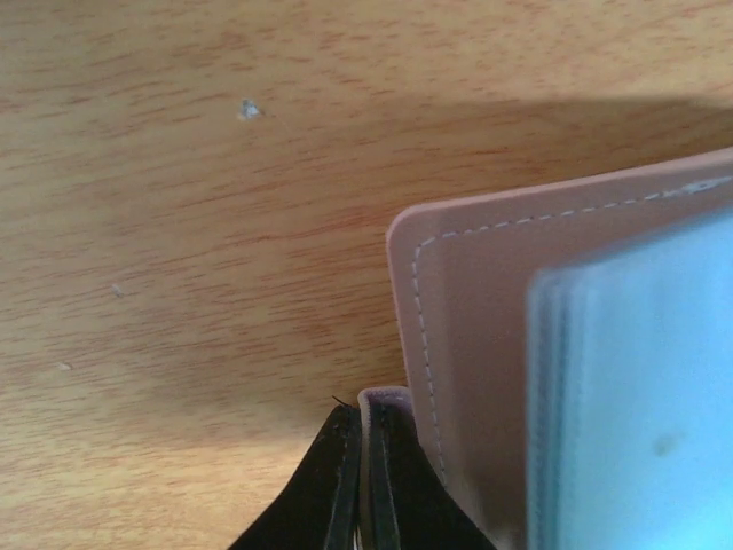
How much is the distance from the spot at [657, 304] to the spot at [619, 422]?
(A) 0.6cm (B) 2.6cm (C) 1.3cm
B
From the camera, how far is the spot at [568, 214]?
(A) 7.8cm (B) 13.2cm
A
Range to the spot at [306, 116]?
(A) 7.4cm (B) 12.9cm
A
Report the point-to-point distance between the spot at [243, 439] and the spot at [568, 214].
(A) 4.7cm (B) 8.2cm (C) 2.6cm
B
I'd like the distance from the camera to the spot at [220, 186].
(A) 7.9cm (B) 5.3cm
A
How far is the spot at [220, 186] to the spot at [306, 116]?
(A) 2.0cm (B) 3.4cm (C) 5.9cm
A
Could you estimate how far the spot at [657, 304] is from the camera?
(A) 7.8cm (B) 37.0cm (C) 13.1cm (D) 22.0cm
A
